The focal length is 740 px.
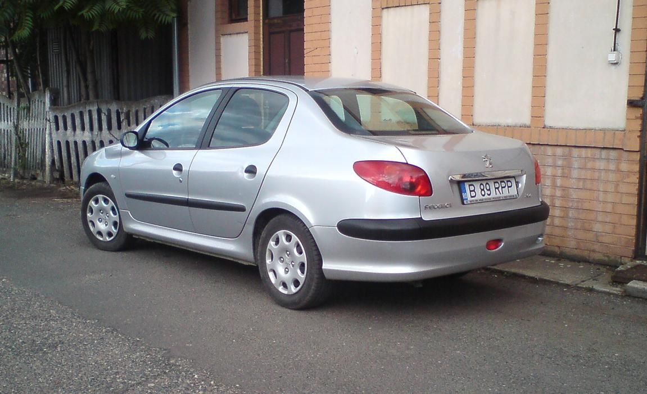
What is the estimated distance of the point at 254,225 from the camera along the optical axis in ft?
17.7

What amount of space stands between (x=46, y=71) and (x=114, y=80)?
4.34 ft

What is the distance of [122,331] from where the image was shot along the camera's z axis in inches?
186

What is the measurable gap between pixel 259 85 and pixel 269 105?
27cm

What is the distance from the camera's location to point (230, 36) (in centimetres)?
1098

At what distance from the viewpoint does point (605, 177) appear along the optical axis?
6699 millimetres

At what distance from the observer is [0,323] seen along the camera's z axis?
4.88 meters

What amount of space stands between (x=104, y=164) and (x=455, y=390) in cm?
433

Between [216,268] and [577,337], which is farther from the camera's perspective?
[216,268]

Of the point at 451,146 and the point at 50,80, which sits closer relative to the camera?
the point at 451,146

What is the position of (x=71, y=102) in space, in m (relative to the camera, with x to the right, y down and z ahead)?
(-4.43, -1.66, 12.98)

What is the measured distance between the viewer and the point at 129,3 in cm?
1028

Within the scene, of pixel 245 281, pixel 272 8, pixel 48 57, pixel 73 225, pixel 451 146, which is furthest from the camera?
pixel 48 57

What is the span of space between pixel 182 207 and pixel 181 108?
0.94 metres

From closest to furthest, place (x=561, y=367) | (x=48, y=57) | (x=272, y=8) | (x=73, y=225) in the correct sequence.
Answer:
(x=561, y=367) < (x=73, y=225) < (x=272, y=8) < (x=48, y=57)

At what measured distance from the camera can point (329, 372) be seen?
4.05 metres

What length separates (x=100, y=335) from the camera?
4621 mm

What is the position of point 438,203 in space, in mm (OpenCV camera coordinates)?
(723, 42, 4637)

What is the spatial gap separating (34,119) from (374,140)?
916 cm

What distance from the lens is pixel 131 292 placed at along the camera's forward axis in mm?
5648

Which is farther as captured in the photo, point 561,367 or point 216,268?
point 216,268

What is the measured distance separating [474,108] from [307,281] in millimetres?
3531

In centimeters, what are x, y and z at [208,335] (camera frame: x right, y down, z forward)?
(-73, 87, 466)
